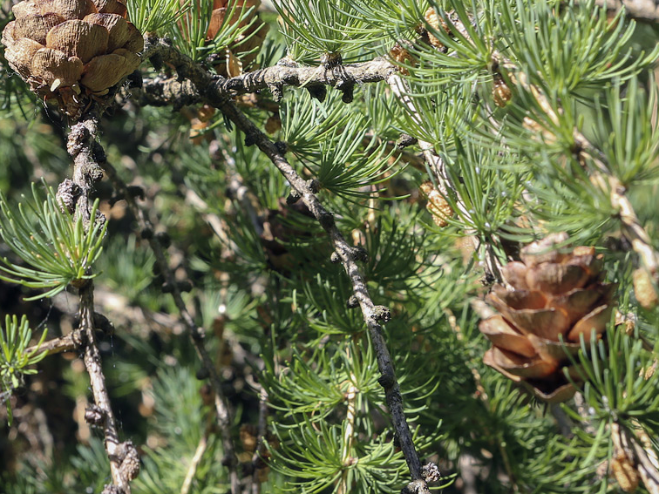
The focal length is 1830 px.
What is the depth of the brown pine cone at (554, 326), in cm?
32.1
